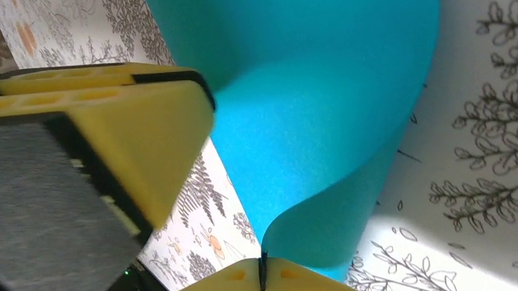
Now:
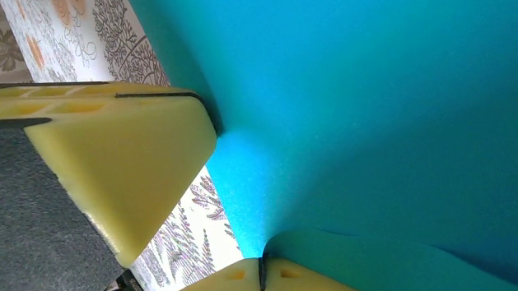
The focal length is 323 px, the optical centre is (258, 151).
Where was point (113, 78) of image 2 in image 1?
[111, 24]
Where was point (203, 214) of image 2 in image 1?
hidden
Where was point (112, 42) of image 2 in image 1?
out of view
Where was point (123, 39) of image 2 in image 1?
out of view
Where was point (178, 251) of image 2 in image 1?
hidden
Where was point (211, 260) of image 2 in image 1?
[202, 163]
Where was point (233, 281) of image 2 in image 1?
on the gripper
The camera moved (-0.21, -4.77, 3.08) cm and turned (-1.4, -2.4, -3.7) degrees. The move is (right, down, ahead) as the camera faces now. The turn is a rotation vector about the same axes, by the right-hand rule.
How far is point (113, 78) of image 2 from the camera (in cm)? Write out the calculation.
In image 1: (111, 24)
Lens distortion: small
With the camera's turn undone = (111, 24) rotated by (1.4, 2.4, 3.7) degrees = (134, 8)
Shift in y = 8 - 78 = -70 px
Pixels from centre = 8 - 151 = -143 px
Depth = (focal length · move down - pixels from centre · move ahead) / shift = (323 · (-4.77) - (-143) · 3.08) / (-70) = (-1540.71 - (-440.44)) / (-70) = -1100.27 / (-70) = 15.7 cm
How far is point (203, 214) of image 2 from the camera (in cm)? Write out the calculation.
In image 1: hidden, so can't triangulate
Estimated depth ≈ 12.6 cm
